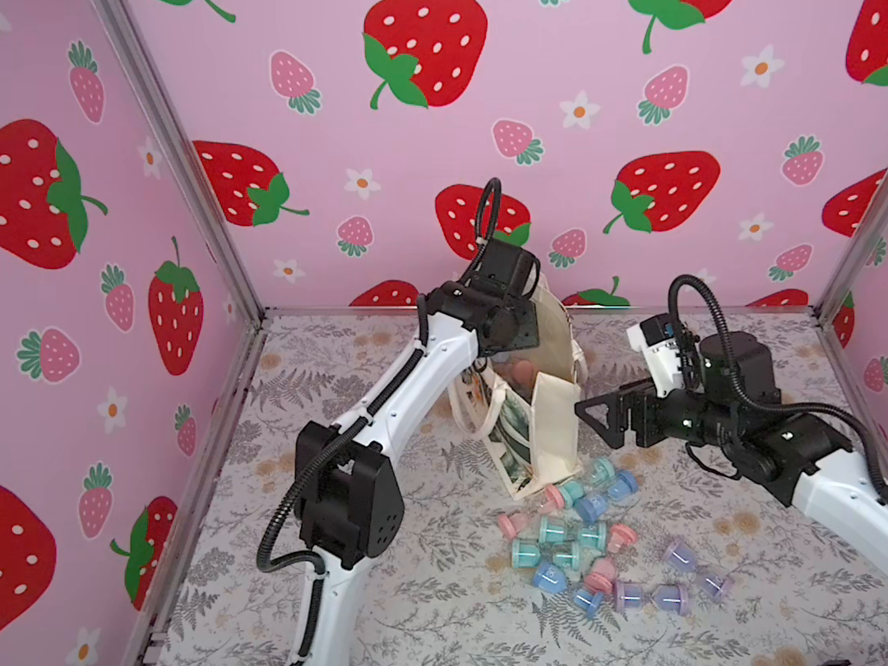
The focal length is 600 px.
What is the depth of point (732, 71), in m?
0.912
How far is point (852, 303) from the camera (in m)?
1.199
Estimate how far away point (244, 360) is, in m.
1.221
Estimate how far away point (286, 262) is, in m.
1.178
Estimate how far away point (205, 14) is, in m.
0.834
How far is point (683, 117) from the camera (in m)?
0.957
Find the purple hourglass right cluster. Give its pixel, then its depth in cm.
(681, 555), 88.2 cm
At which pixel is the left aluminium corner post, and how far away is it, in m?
(116, 5), 0.799 m
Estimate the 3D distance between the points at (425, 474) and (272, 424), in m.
0.296
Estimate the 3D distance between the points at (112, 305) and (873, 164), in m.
1.223
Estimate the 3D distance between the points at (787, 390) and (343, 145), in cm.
90.2
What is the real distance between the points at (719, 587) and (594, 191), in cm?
68.0
